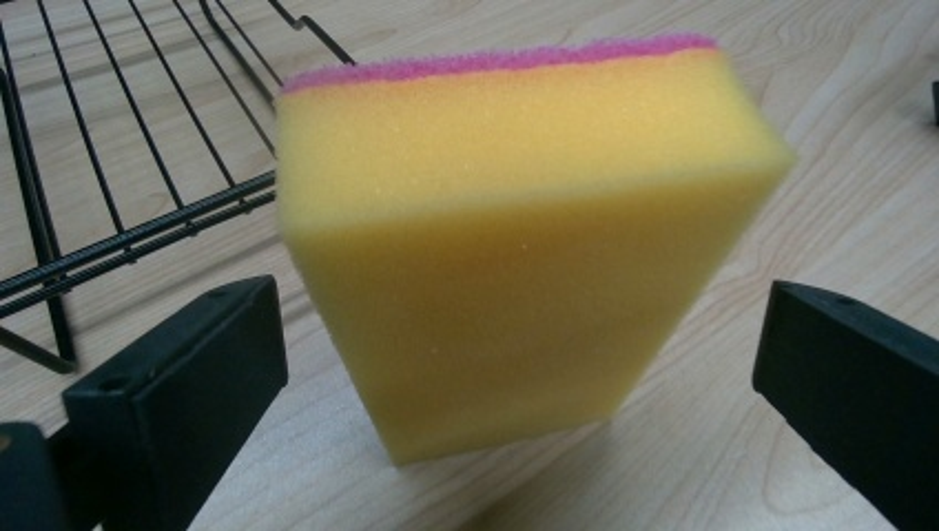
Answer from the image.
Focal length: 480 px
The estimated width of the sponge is 7 cm.
